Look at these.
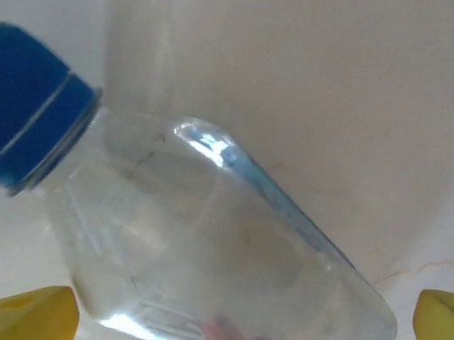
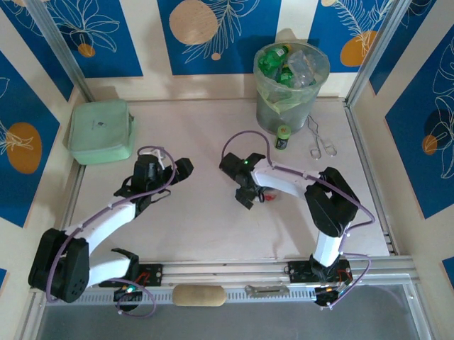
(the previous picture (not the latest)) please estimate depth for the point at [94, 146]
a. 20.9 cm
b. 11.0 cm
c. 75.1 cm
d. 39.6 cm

b

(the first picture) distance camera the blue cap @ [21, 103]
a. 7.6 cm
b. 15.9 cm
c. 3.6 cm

a

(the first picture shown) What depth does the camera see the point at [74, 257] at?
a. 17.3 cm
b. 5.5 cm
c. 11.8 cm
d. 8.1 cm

c

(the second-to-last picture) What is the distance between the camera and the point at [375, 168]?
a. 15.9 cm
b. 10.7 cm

a

